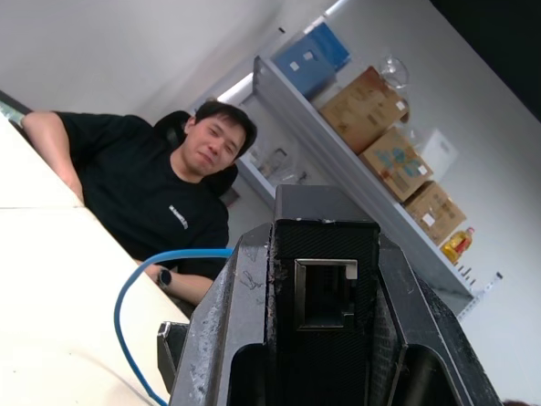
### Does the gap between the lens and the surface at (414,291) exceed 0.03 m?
yes

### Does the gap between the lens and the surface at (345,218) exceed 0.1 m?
no

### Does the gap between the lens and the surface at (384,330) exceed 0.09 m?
no

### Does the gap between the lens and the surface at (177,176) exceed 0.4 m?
yes

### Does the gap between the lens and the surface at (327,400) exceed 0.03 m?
yes

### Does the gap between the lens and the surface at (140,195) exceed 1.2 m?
no

